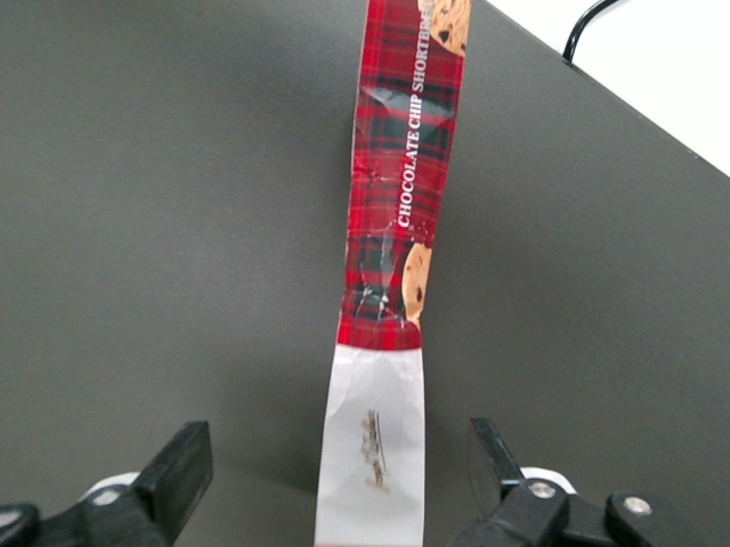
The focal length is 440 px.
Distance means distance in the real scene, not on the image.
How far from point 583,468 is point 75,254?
314mm

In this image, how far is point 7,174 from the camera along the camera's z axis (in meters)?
0.237

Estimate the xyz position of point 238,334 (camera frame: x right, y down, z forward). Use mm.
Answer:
(-72, 30, 245)

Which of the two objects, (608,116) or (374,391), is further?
(608,116)

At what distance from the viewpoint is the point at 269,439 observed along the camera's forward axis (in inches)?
9.64

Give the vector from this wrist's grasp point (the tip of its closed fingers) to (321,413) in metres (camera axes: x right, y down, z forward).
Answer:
(-0.014, 0.023, 0.085)

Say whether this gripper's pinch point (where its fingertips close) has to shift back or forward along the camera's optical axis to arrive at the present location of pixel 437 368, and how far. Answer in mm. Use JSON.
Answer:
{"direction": "forward", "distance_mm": 92}

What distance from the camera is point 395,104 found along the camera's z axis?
157 mm

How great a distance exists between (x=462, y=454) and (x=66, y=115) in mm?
292

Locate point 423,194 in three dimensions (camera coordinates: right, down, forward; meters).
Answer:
(0.021, -0.032, 0.164)

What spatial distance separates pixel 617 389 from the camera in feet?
0.874

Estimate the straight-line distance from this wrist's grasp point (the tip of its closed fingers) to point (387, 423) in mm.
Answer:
19

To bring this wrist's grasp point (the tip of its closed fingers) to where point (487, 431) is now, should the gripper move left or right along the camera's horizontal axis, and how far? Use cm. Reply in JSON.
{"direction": "right", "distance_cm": 4.8}

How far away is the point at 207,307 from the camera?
0.801 feet

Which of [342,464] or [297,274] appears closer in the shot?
[342,464]

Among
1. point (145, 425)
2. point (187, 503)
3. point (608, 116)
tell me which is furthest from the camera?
point (608, 116)

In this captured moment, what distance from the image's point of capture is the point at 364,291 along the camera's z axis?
0.165m

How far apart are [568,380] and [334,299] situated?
14.8 centimetres

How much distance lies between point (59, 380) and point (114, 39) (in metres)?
0.190

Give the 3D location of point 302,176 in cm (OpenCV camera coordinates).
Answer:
(-3.7, -5.9, 25.3)

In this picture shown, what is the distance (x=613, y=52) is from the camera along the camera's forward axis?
27.3 centimetres

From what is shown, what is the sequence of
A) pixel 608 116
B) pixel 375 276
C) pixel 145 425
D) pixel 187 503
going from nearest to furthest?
1. pixel 187 503
2. pixel 375 276
3. pixel 145 425
4. pixel 608 116

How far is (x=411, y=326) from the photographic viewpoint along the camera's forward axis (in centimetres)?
16.9

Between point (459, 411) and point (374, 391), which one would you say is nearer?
point (374, 391)

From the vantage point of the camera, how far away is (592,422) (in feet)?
0.865

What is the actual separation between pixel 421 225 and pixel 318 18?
16.8cm

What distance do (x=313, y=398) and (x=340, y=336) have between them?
91mm
